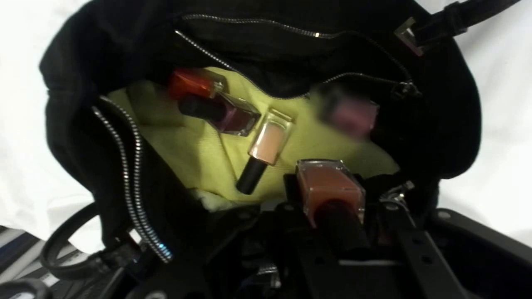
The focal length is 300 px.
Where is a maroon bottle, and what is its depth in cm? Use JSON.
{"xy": [227, 112], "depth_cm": 24.2}
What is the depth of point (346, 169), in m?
0.16
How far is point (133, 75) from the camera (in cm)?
19.9
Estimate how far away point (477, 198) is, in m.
0.32
